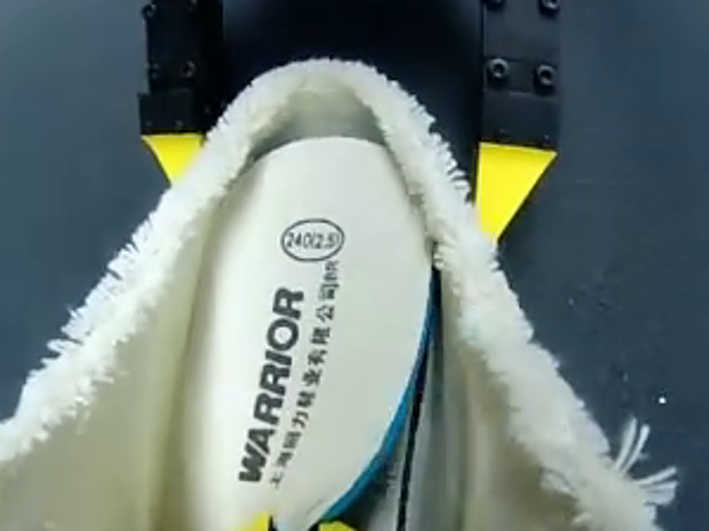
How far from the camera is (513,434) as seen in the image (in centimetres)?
6.5

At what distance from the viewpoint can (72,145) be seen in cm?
18.4

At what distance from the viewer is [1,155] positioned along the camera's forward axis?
191 mm

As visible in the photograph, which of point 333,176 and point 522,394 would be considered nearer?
point 522,394

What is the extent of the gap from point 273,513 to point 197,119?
0.104 meters

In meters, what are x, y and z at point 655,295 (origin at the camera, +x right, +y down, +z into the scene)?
(0.096, 0.006, 0.139)

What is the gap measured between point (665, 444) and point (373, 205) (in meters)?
0.113

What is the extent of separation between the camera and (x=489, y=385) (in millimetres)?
76

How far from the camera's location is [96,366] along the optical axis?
2.99 inches

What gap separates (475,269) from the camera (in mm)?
95

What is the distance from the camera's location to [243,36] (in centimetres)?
18.7

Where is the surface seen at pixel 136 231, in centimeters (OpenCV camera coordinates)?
(-7.7, -1.4, 16.6)

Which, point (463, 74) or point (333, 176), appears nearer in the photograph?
point (333, 176)

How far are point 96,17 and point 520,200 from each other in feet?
0.724

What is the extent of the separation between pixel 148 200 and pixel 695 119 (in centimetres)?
20.9

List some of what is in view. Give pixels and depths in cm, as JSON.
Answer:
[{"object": "insole", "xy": [292, 323], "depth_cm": 10.7}]

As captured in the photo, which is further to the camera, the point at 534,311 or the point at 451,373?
the point at 534,311

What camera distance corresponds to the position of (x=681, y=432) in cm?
12.6
